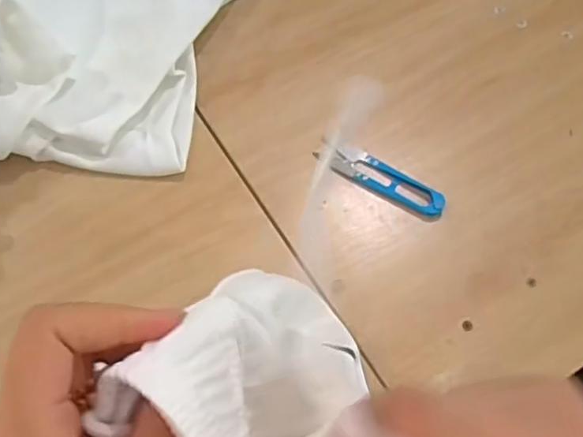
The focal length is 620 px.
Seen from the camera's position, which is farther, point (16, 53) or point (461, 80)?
point (461, 80)

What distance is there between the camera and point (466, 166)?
1.771 ft

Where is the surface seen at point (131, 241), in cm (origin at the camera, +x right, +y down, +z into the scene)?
(-13.2, 1.9, 51.1)

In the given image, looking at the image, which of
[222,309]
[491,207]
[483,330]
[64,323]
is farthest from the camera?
[491,207]

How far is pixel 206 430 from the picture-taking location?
0.18m

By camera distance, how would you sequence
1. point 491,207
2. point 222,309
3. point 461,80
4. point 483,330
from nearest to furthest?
point 222,309 → point 483,330 → point 491,207 → point 461,80

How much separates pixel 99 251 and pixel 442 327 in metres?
0.28

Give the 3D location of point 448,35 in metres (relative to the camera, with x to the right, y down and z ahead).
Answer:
(0.154, -0.180, 0.602)

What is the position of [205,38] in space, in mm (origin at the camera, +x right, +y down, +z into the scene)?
(-81, -171, 585)

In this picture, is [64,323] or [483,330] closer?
[64,323]

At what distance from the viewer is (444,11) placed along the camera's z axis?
614 millimetres

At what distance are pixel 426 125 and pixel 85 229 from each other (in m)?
0.31

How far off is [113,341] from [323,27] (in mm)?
474

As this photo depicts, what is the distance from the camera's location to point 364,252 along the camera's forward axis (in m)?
0.50

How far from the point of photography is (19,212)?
20.32 inches

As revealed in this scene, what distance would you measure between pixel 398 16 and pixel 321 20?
0.08m

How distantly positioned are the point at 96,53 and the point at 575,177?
444 millimetres

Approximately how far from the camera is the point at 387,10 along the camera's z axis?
61.6 cm

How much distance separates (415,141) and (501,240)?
118 millimetres

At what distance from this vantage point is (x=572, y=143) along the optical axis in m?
0.55

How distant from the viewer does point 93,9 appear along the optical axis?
1.874 feet

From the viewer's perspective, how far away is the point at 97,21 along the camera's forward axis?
0.57m
